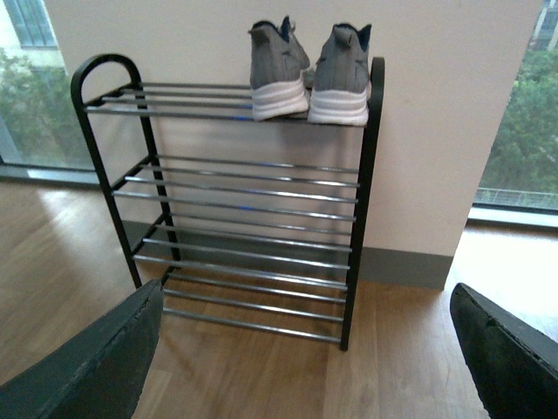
tool tip to the grey sneaker at (342, 91), distance please -> around 39.9cm
